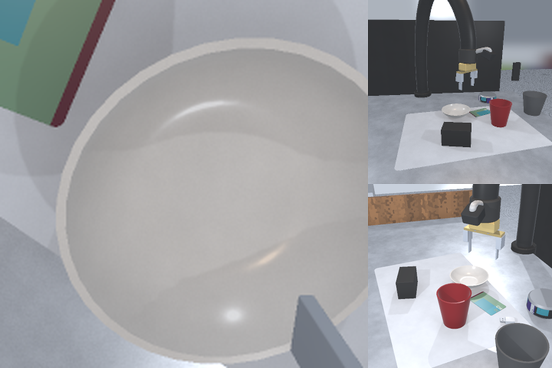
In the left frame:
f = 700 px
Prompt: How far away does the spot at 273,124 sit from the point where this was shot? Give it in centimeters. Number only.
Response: 23.8

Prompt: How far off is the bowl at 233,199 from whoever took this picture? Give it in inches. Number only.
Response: 9.7

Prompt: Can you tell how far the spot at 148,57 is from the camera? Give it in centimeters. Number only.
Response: 22.6

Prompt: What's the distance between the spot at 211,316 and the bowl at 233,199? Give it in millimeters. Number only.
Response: 42

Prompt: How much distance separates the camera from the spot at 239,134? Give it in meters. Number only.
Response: 0.238

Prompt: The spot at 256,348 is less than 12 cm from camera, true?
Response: Nope

